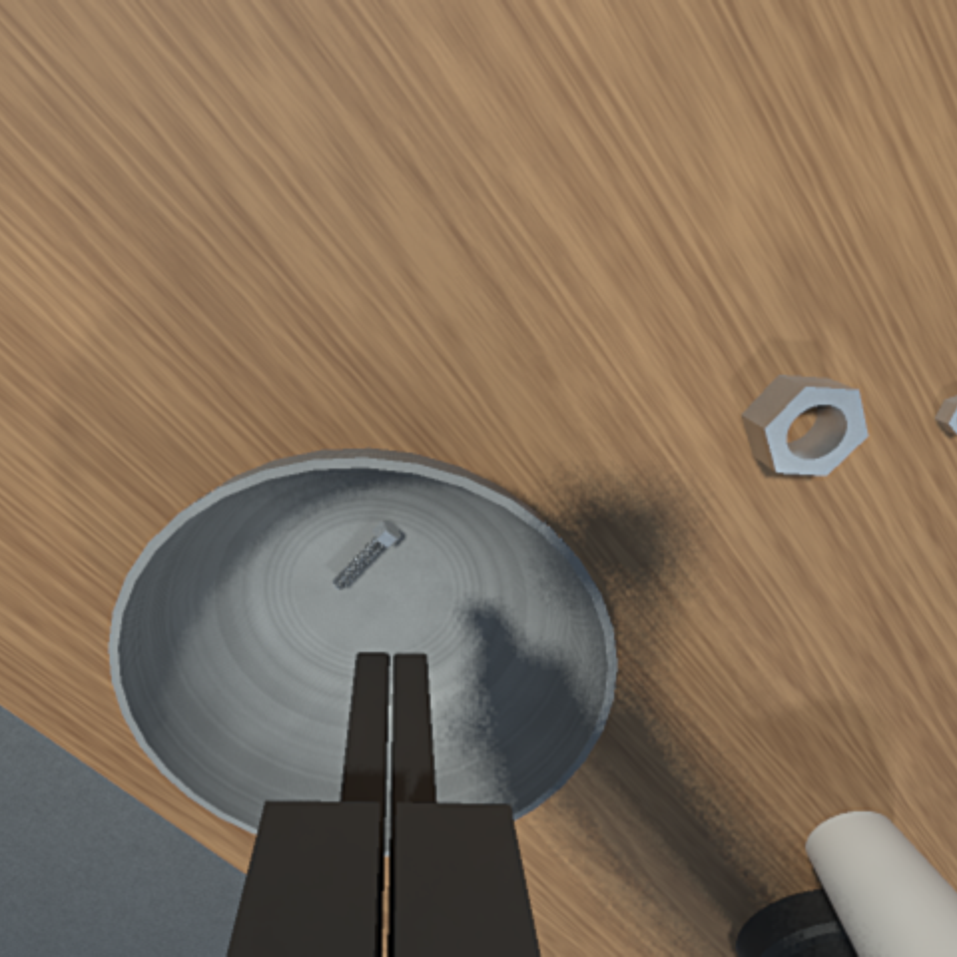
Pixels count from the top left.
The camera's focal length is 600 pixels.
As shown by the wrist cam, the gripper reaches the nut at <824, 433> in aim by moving up.
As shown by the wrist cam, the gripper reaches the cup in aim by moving down.
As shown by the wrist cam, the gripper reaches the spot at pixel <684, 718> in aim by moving down.
